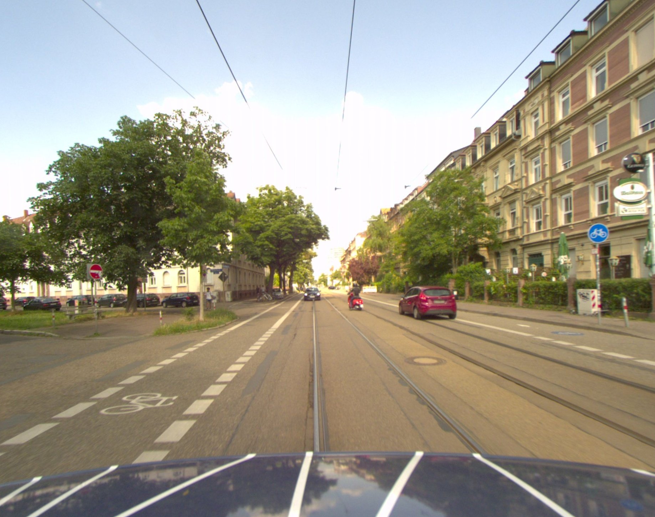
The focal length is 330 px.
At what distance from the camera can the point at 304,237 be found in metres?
35.5

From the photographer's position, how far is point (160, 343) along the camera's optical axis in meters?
10.3

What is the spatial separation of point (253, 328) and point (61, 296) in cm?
4738

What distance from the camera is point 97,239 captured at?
18.0 metres

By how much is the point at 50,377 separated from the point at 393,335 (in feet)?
28.4

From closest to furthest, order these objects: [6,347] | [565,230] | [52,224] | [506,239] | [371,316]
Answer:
[6,347], [371,316], [52,224], [565,230], [506,239]

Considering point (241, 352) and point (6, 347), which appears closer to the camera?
point (241, 352)

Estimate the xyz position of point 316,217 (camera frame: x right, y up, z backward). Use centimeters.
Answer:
(-120, 423, -3477)

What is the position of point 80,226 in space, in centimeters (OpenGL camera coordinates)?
(-1477, 189, -1889)

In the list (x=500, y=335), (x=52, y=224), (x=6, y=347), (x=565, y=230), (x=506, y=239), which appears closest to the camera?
(x=500, y=335)

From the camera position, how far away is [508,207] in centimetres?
2963

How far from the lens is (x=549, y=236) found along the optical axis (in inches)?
961

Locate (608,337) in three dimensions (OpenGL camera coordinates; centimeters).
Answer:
(768, -219, -920)

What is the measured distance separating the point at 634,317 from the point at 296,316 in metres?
13.7

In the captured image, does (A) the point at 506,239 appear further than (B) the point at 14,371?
Yes

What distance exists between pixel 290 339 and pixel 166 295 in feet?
102

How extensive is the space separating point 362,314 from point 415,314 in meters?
2.66

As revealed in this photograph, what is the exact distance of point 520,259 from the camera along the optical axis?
91.2 ft

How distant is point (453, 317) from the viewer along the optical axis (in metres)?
12.4

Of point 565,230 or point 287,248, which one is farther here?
point 287,248

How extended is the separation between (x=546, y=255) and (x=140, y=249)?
27360 millimetres

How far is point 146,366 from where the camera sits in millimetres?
6984

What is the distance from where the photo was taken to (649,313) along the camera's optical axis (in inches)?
444
